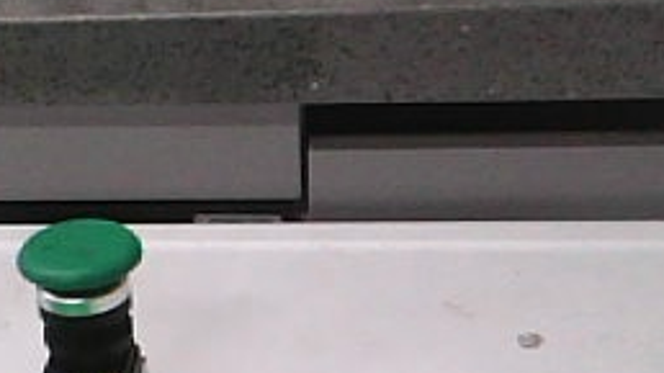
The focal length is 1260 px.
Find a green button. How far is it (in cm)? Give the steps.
Location: (81, 255)
Edge pixels: (19, 257), (140, 257)
Apparent size = 140 − 19 = 121 px
Real size ≈ 3.7 cm
Depth = focal length × real size ÷ apparent size = 1260 × 3.7 ÷ 121 = 38.5 cm
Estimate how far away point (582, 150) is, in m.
0.532
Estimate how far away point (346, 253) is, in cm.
53.1
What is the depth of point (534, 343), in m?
0.463
